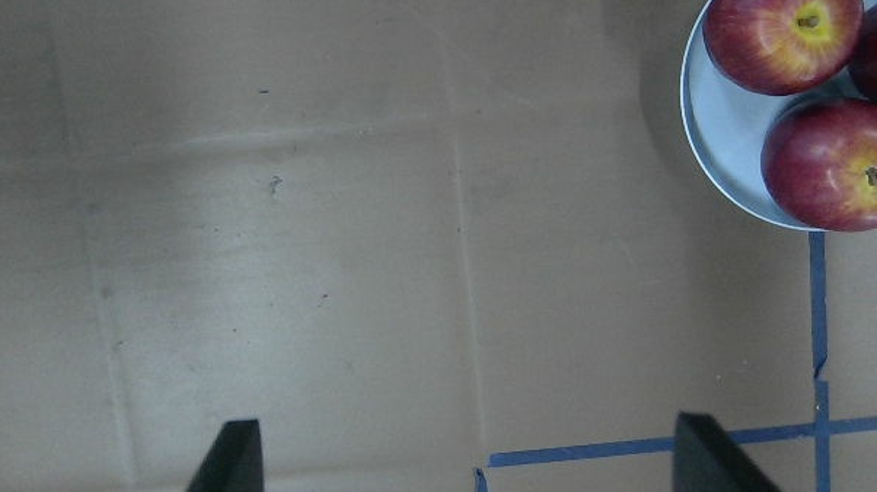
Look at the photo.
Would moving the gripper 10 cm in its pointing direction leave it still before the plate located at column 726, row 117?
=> Yes.
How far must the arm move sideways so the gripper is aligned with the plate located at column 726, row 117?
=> 18.6 cm to the right.
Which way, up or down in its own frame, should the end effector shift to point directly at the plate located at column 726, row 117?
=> Up.
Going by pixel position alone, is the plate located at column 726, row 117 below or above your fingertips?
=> Above.
